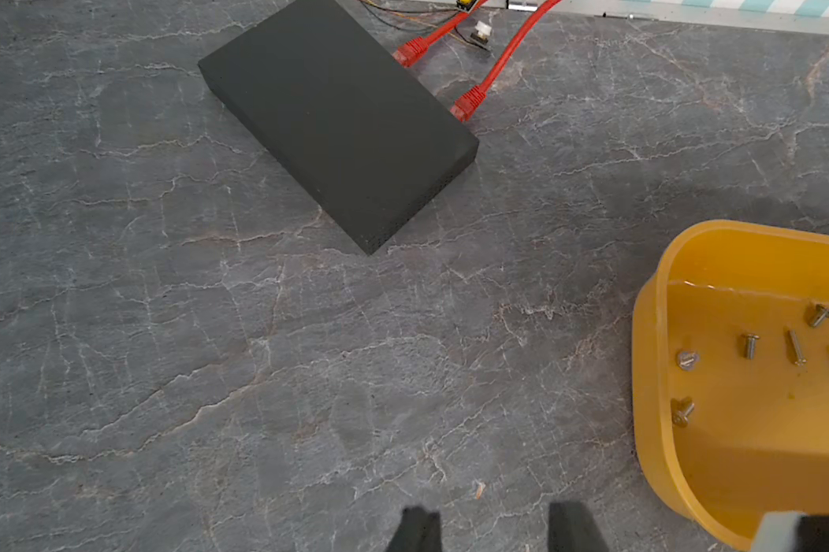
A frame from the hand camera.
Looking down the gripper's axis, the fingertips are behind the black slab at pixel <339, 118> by 27.1cm.
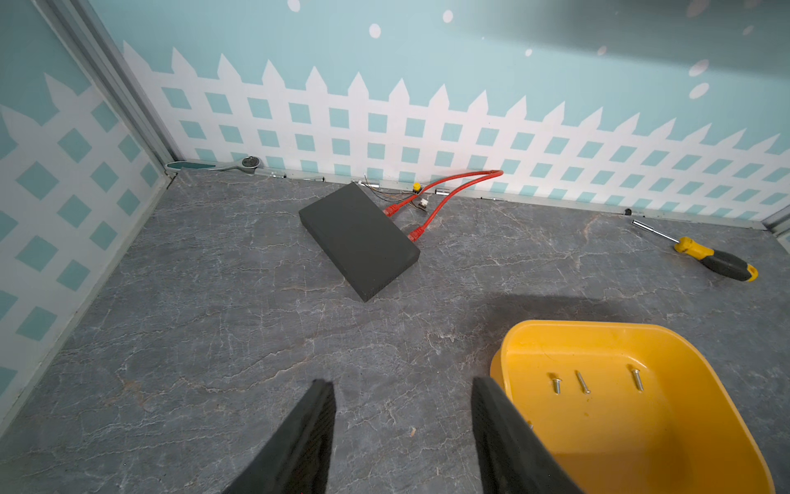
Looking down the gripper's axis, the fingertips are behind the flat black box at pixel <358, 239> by 28.1cm.
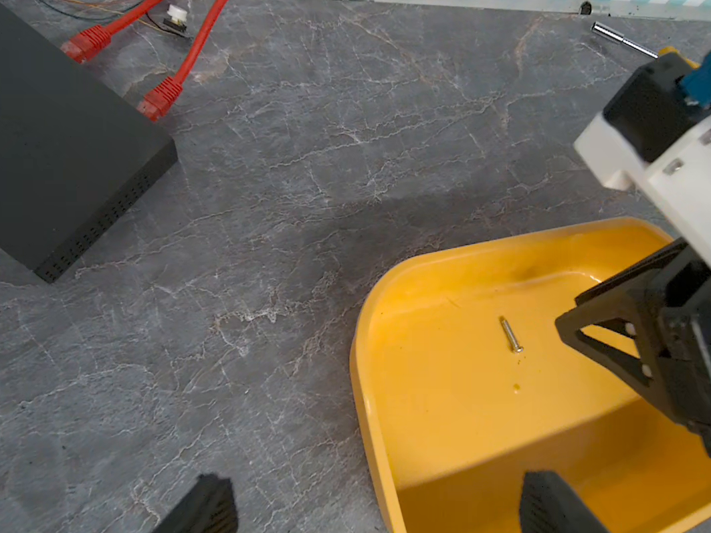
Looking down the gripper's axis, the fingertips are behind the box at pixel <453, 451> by 13.2cm.
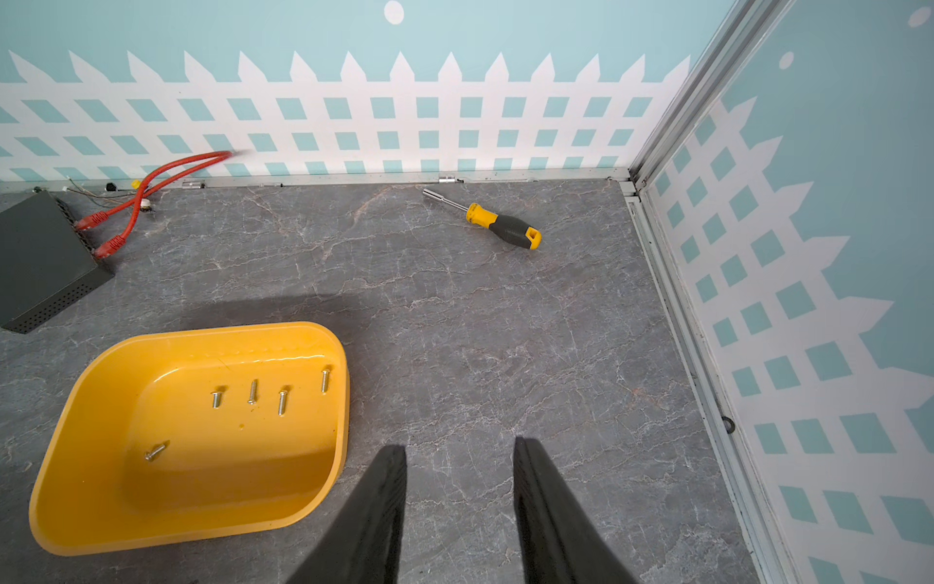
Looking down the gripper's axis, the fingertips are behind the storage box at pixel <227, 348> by 22.7cm.
